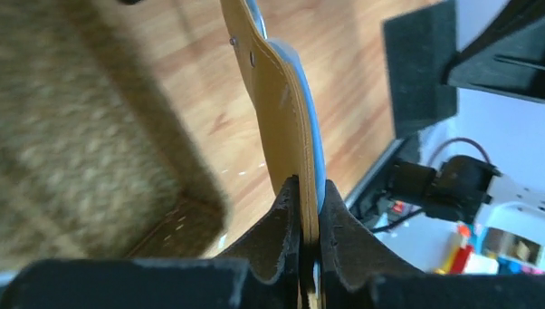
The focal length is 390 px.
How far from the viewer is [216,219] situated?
281mm

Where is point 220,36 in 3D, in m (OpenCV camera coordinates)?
(-0.041, -0.095, 0.319)

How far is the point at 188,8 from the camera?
29.4 centimetres

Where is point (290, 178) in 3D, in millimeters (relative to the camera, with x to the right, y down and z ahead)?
(6, 8, 134)

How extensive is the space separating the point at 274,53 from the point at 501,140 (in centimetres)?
80.5

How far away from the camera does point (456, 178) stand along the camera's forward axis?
0.51 metres

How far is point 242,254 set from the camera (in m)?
0.08

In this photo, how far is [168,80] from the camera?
0.29 meters

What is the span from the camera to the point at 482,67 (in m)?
0.24

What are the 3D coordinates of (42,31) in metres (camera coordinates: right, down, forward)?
(-0.128, -0.069, 0.230)

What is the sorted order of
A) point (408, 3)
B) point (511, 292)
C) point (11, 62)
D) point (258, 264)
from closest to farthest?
point (511, 292)
point (258, 264)
point (11, 62)
point (408, 3)

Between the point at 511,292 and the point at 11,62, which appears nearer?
the point at 511,292

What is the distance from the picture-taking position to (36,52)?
23.0 cm

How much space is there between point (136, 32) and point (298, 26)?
17.0 centimetres

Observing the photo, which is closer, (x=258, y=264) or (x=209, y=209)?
(x=258, y=264)

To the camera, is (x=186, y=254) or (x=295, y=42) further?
(x=295, y=42)

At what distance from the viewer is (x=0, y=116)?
22.5 cm

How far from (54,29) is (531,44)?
29.7 centimetres

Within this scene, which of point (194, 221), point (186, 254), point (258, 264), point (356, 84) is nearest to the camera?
point (258, 264)

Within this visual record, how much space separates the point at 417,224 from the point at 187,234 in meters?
0.56

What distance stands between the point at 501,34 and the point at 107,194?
283 mm

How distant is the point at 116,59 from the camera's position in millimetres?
225

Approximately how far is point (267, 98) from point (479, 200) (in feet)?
1.45
